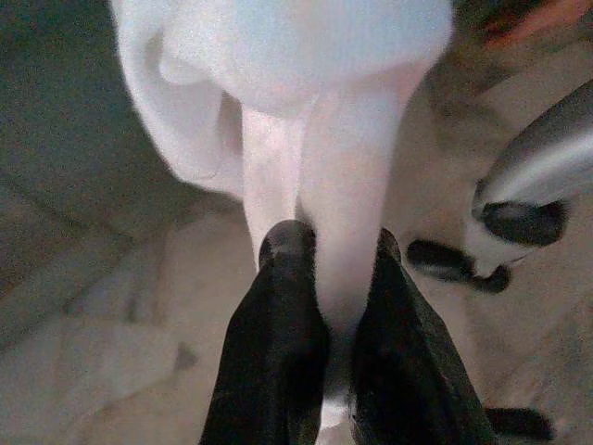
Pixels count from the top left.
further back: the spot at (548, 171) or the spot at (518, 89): the spot at (518, 89)
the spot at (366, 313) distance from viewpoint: 62 mm
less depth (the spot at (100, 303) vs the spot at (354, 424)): the spot at (354, 424)
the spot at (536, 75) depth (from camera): 840 mm
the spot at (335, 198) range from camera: 62 mm
